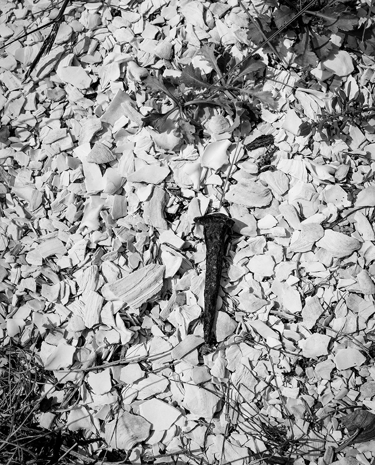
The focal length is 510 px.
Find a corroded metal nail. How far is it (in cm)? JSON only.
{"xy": [213, 264], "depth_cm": 54.0}
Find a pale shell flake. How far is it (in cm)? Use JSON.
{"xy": [249, 194], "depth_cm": 55.9}
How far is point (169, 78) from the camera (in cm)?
57.1
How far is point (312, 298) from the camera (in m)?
0.548
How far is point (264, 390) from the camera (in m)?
0.543
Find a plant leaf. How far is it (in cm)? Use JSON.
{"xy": [158, 87], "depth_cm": 55.7}
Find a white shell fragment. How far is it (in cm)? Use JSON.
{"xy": [136, 286], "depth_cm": 55.5}
